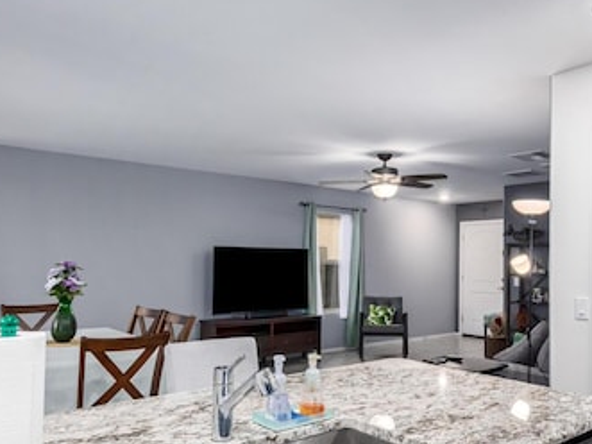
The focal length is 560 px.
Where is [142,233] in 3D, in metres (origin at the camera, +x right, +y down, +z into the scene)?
(-1.65, 0.15, 6.29)

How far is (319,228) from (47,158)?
3.56 m

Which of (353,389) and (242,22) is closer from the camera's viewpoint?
(353,389)

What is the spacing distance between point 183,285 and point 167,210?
0.87m

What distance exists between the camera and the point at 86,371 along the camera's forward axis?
10.2 feet

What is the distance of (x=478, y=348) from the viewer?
26.2 feet

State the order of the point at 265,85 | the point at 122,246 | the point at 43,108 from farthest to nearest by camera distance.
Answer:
the point at 122,246, the point at 43,108, the point at 265,85

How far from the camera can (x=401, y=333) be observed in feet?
23.8

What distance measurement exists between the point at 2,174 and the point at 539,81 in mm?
4738

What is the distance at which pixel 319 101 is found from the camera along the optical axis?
3815 millimetres

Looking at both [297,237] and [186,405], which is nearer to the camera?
[186,405]

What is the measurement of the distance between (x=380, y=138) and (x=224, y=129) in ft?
4.26

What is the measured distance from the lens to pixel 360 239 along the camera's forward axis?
314 inches

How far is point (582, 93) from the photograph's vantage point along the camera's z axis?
293 centimetres

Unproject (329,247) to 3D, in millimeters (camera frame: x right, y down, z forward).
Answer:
(508, 388, 8024)

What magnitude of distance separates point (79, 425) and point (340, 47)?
2.17m

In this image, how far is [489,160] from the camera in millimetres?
5642

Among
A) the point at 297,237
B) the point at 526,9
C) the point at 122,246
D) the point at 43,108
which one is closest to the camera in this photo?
the point at 526,9

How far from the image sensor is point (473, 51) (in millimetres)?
2882

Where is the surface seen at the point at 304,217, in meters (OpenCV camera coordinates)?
(0.14, -0.04, 7.56)

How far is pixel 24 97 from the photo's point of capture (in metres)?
3.97

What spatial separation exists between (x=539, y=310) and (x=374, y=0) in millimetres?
5483

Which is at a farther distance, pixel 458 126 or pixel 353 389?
pixel 458 126
